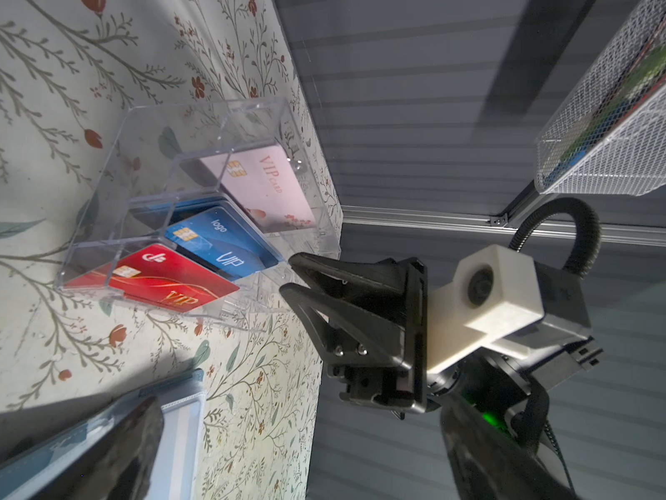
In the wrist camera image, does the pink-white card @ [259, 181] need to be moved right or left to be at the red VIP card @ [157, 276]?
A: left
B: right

A

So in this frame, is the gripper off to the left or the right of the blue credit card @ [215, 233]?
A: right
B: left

A

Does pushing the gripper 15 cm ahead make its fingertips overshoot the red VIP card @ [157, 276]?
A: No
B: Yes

B

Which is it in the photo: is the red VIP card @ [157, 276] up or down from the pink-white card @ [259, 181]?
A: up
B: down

B

